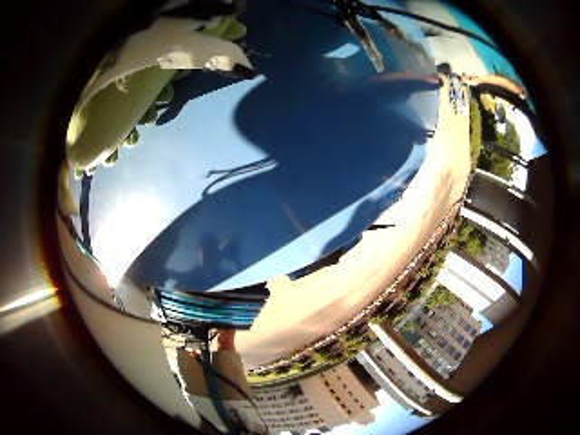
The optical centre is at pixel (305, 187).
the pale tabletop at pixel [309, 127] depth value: 12.0 centimetres
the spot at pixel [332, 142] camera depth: 13.6 centimetres
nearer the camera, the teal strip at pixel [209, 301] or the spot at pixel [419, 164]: the teal strip at pixel [209, 301]
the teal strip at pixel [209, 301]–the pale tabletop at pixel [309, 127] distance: 33.0 centimetres
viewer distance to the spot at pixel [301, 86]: 10.2 centimetres
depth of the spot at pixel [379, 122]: 15.1 centimetres
